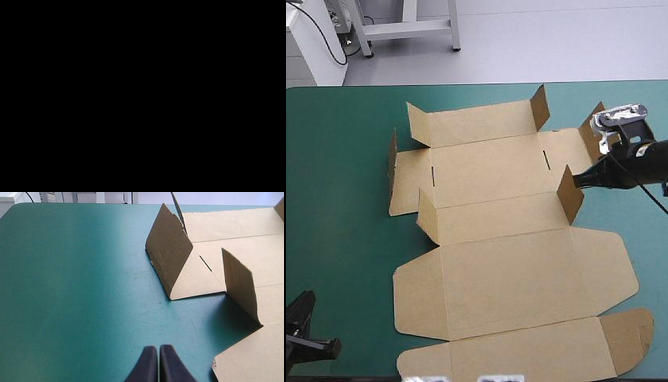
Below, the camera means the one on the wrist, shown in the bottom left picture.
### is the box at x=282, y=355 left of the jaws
No

